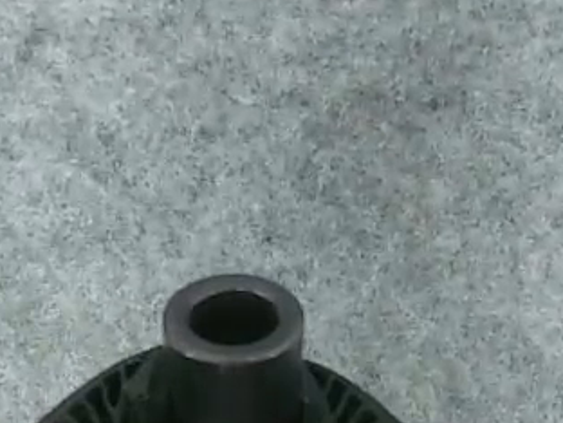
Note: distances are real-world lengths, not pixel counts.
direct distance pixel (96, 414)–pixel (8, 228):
12 centimeters
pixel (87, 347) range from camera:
21 centimeters
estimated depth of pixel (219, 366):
11 centimeters
